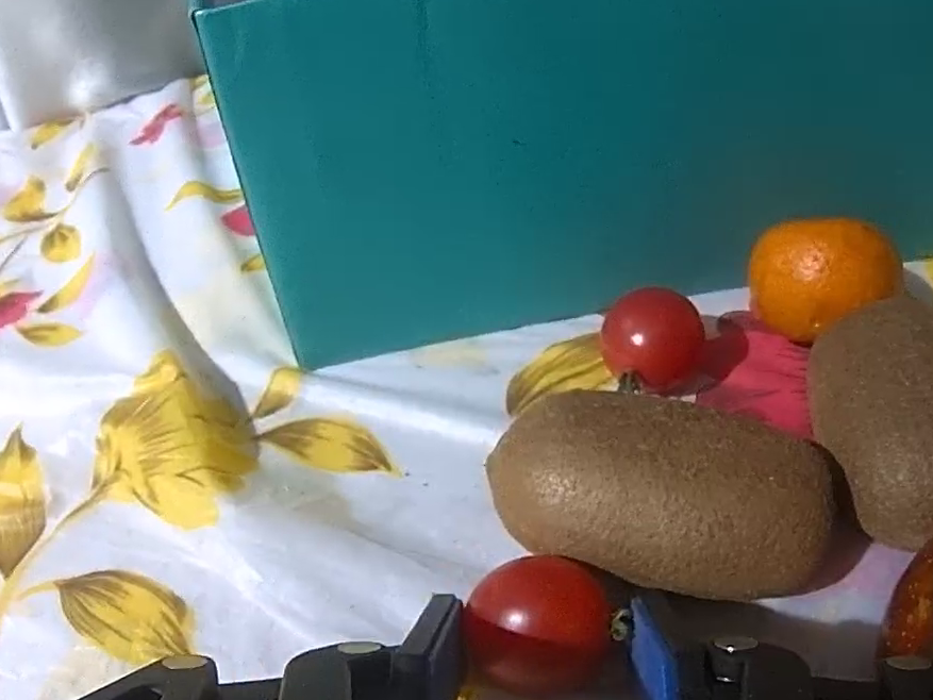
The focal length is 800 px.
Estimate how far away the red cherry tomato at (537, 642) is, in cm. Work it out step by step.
True span: about 2.6 cm
Endpoints: (537, 556), (537, 695)
Apparent span = 695 - 556 = 139 px
Depth = focal length * true span / apparent span = 800 * 2.6 / 139 = 15.0 cm
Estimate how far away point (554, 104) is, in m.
0.179
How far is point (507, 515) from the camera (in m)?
0.162
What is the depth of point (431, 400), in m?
0.214
